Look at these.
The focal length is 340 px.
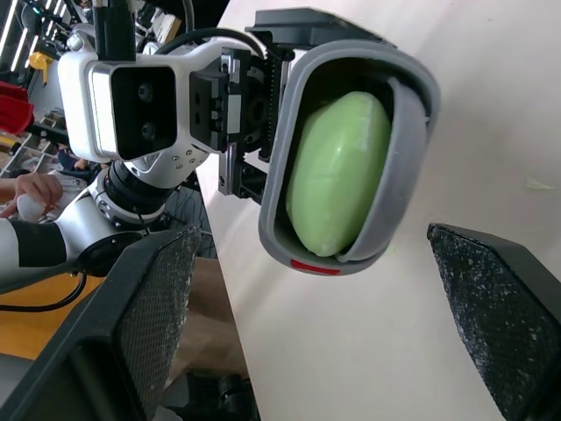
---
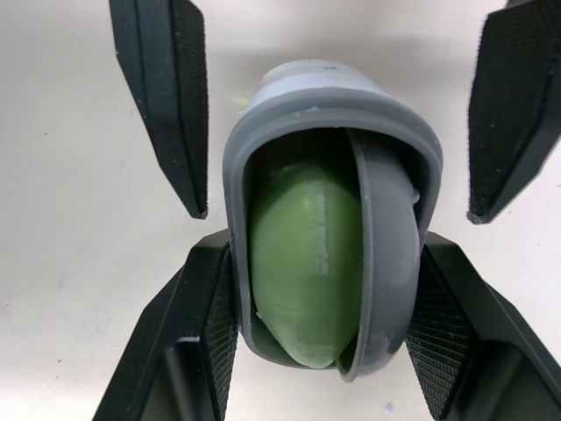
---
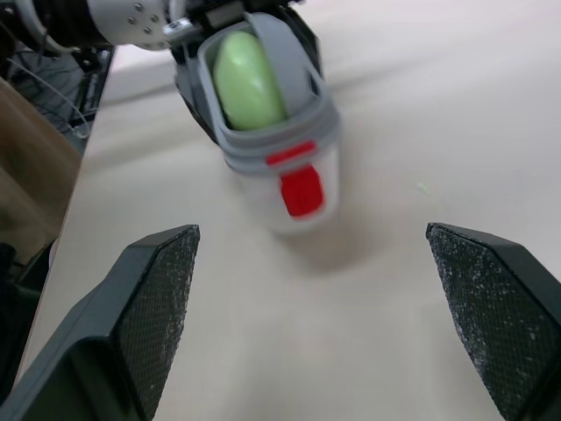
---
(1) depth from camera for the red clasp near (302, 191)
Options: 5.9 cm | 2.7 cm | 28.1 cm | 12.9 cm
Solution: 12.9 cm
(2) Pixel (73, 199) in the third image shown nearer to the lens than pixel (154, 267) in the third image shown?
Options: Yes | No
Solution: No
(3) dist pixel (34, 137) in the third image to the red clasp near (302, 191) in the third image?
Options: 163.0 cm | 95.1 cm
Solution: 95.1 cm
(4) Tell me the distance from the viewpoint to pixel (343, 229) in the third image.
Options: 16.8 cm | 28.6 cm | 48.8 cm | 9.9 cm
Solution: 16.8 cm
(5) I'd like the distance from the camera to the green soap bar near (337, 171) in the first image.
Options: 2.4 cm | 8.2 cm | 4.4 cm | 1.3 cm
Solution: 8.2 cm
